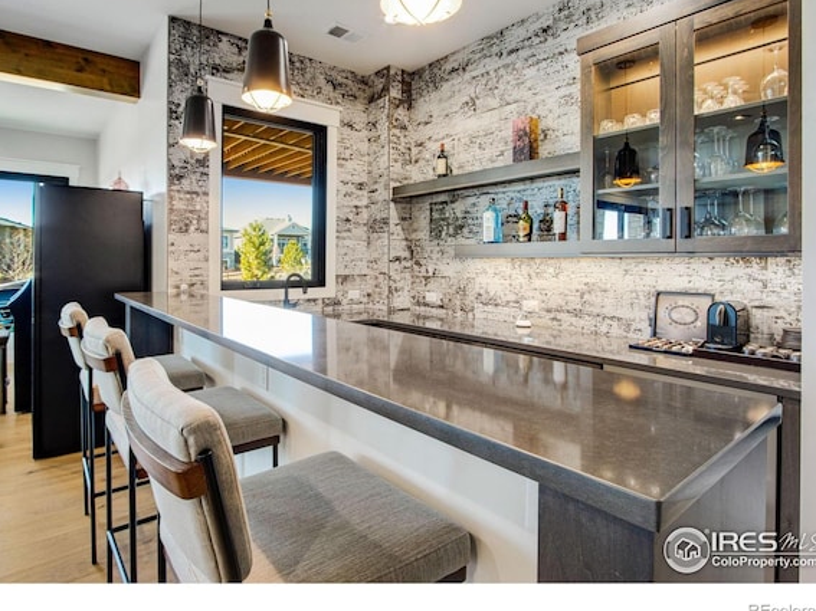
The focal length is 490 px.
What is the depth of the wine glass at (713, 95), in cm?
213.1
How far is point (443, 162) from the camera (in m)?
3.76
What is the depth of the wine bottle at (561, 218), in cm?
294.5
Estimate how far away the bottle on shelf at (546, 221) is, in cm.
313.7
